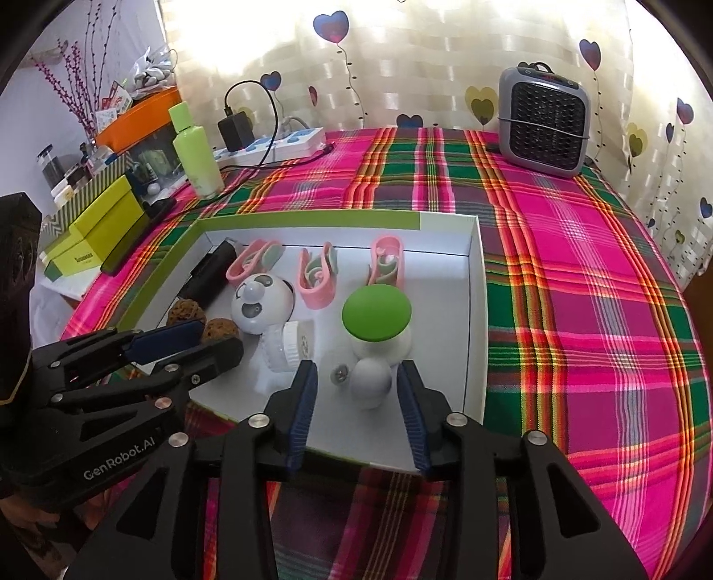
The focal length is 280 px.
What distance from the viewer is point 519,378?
123 mm

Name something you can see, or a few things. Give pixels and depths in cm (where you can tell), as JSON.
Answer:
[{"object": "small metal disc", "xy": [340, 374], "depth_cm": 14.5}, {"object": "green-capped mushroom", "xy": [377, 315], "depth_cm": 12.8}, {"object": "small white knob", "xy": [370, 384], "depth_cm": 11.4}, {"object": "yellow-green box", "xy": [94, 228]}]

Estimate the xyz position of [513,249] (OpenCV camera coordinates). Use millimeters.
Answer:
(121, -38, 181)

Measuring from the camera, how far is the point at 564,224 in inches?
7.57

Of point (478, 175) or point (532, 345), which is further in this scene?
point (478, 175)

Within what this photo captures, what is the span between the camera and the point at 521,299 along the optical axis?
0.154 metres

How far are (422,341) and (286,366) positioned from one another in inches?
2.94

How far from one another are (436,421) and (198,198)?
1.375 ft

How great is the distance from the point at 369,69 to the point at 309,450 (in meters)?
0.519

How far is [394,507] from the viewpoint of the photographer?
0.318 ft

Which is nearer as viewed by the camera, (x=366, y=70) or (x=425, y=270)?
(x=425, y=270)

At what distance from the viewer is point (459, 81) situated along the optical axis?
0.334m

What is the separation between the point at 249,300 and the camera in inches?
6.36

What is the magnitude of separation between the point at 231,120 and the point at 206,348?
1.362 feet

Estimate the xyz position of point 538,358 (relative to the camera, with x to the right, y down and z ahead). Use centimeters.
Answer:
(10.3, 3.3, 12.6)

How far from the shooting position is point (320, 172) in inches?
12.27

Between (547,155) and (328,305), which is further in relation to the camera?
(547,155)

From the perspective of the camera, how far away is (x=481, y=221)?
20.7 cm
